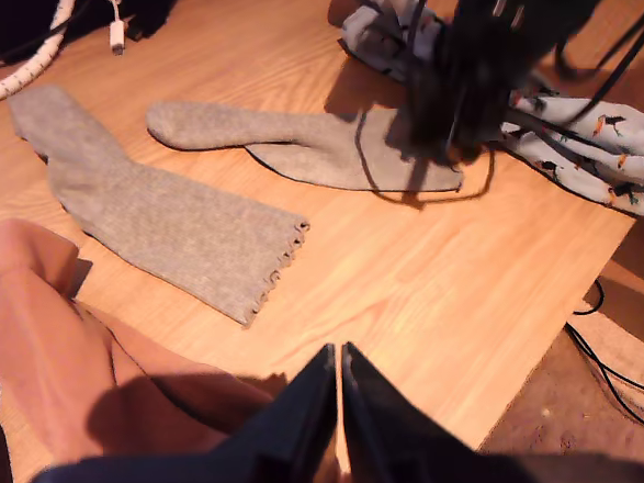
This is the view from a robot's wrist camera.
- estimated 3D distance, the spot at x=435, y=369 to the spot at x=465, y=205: 13cm
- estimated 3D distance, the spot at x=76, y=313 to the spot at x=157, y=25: 30cm
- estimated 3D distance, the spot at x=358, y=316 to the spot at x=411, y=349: 4cm
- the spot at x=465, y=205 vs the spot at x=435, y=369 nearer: the spot at x=435, y=369
